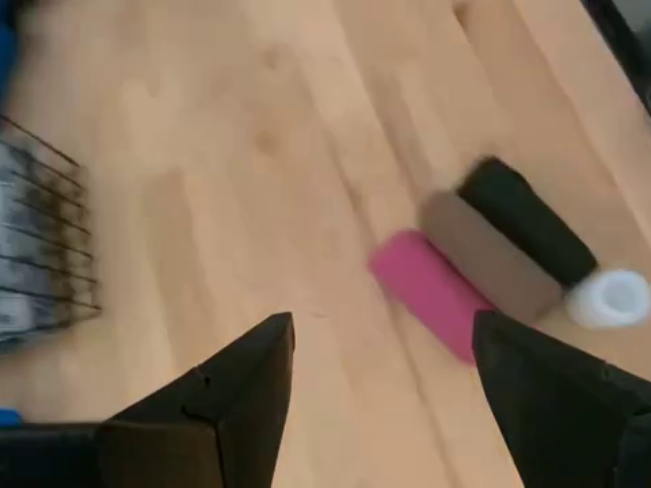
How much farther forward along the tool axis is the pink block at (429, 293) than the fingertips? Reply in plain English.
0.177 m forward.

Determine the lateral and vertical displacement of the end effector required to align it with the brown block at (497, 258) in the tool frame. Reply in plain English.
You'd move 0.088 m right and 0.048 m down.

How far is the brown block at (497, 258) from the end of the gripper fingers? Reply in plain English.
That's about 0.197 m.

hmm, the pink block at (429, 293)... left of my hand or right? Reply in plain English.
I'm going with right.

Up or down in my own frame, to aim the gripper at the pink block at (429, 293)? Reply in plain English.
Go down.

